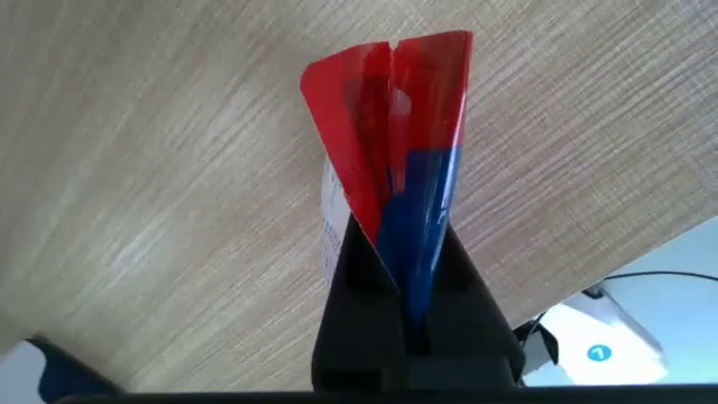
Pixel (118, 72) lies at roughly 21 cm from the camera.
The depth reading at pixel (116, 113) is 22 cm.
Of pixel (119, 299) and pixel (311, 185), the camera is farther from pixel (119, 299).
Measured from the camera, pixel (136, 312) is 27 cm away.
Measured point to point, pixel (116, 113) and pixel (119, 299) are 14 cm apart.
